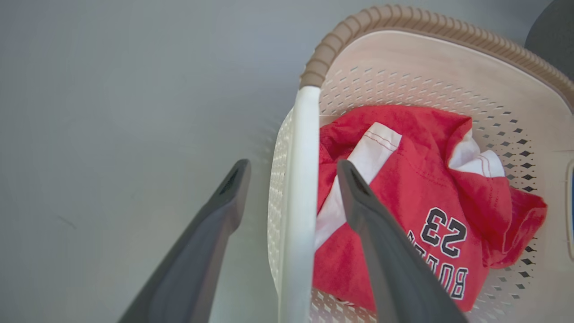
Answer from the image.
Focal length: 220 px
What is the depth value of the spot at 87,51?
7.2 inches
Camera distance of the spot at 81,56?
7.1 inches
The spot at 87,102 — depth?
7.0 inches
